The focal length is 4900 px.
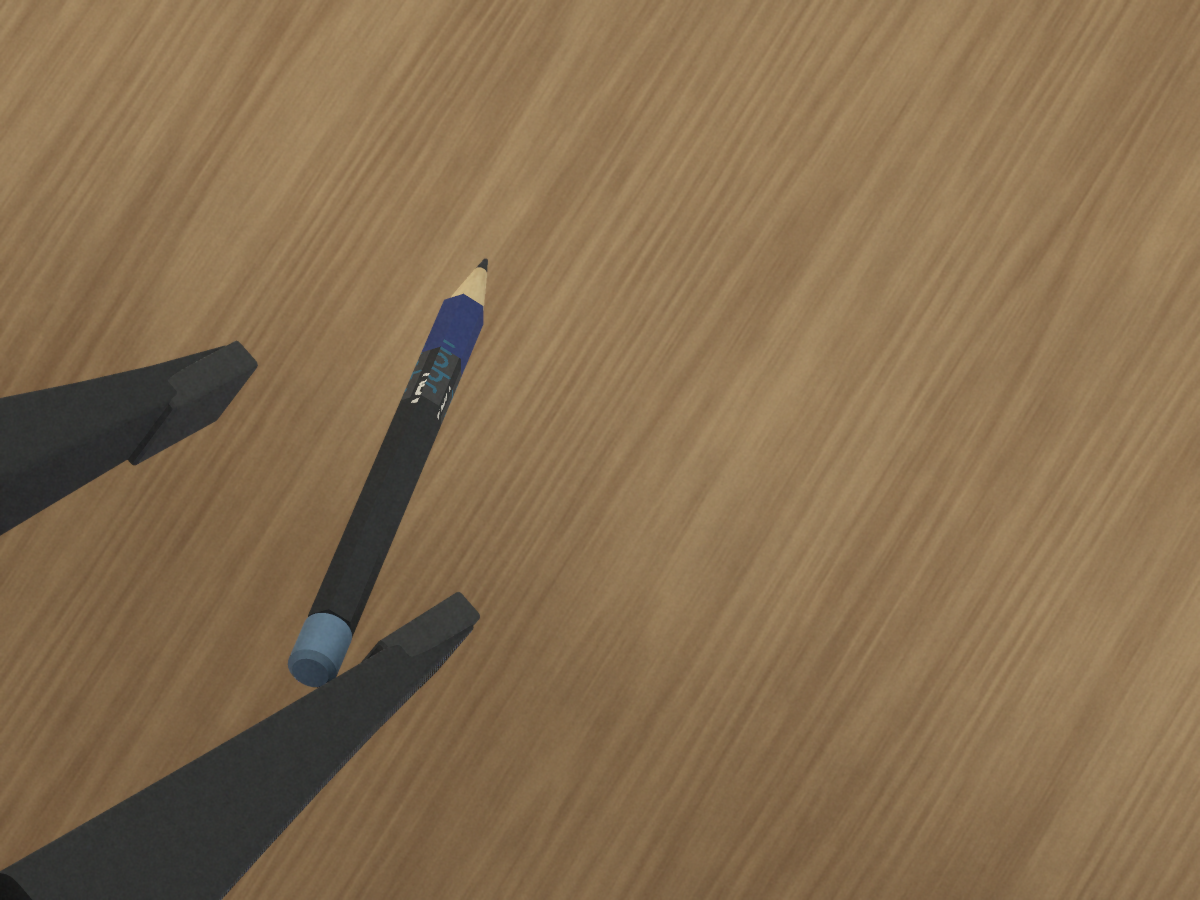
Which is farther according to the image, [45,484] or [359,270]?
[359,270]

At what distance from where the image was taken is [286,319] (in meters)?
1.932

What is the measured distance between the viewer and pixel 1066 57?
196.3cm

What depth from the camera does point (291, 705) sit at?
72.2cm

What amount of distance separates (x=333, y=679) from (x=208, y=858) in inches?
2.02

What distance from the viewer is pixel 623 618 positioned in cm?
189.7

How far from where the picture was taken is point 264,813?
2.303 ft

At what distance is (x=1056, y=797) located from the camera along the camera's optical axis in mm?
1877

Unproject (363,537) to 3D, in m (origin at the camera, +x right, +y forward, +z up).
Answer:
(-0.037, 0.761, -0.014)

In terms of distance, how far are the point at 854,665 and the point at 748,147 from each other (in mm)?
216

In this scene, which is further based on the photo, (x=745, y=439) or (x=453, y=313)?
(x=745, y=439)

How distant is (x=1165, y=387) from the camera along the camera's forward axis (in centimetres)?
192.3

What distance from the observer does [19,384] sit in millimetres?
1924

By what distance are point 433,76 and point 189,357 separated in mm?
1208

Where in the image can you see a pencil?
[389, 486]

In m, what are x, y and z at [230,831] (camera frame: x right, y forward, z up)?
(-0.052, 0.695, -0.054)

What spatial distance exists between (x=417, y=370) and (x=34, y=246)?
1.164 m

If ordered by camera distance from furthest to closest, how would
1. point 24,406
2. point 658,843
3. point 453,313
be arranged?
point 658,843, point 453,313, point 24,406
